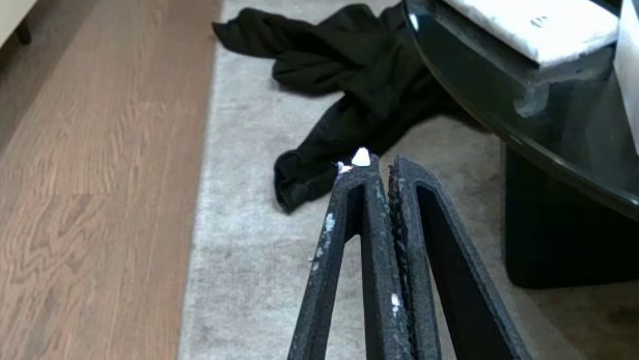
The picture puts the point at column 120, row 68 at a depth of 1.5 m.
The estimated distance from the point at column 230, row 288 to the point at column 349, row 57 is 0.6 m.
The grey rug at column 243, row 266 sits 1.0 m from the camera.
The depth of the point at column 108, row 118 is 1.3 m.
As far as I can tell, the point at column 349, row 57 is 1.4 m from the camera.
